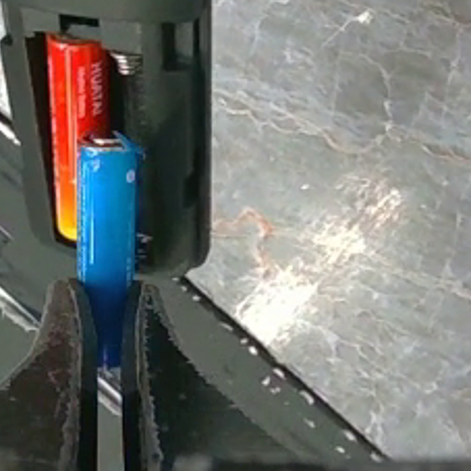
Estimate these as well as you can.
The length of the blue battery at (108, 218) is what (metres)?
0.038 m.

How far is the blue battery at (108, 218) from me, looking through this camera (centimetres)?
13.2 cm.

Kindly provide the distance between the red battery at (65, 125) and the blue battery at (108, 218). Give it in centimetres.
2.0 cm.

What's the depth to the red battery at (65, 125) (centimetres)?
14.2 cm.

